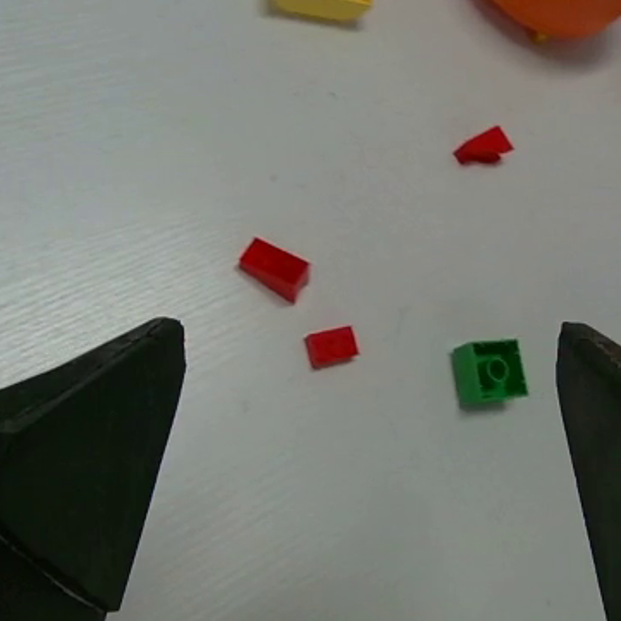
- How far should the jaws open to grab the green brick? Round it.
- 4cm
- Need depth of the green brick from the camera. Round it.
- 37cm
